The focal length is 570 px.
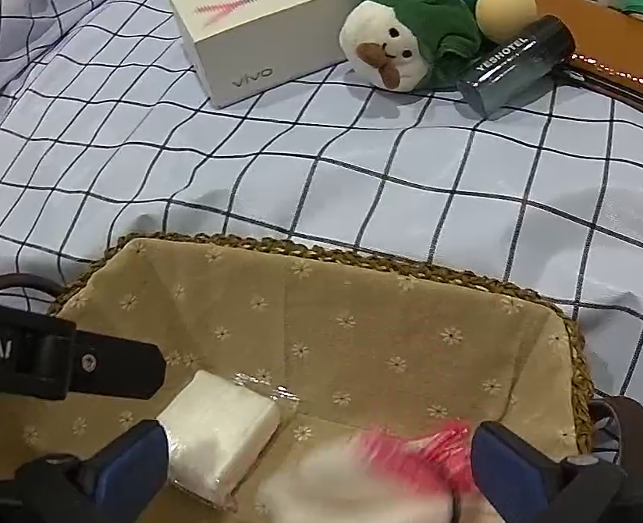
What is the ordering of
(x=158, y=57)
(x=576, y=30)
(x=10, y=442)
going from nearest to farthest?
(x=10, y=442)
(x=576, y=30)
(x=158, y=57)

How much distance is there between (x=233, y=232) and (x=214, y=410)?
90mm

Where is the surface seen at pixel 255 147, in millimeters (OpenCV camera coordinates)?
(-35, -61, 308)

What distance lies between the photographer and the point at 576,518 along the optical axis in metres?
0.069

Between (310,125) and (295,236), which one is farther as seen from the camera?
(310,125)

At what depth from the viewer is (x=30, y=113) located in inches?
15.63

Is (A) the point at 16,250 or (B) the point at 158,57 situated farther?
(B) the point at 158,57

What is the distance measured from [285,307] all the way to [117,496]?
180 mm

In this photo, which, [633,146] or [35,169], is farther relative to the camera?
[35,169]

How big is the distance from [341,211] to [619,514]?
216mm

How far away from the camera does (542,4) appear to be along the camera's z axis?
0.335 metres

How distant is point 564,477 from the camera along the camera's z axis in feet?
0.304

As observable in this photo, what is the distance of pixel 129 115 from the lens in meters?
0.364

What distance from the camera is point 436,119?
30.8 cm

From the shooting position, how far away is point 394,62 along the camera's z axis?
11.50 inches

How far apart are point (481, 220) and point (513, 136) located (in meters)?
0.058

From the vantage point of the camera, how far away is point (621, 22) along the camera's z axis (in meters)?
0.311

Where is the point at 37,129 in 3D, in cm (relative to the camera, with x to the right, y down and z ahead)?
(-21.0, -10.0, 38.9)

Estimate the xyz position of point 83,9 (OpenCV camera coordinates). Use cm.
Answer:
(-21.8, -23.3, 46.8)

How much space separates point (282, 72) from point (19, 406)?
24.2 cm

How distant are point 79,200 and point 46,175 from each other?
0.050m

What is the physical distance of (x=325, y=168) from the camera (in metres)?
0.284

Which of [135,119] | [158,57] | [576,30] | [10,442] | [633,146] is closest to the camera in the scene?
[10,442]
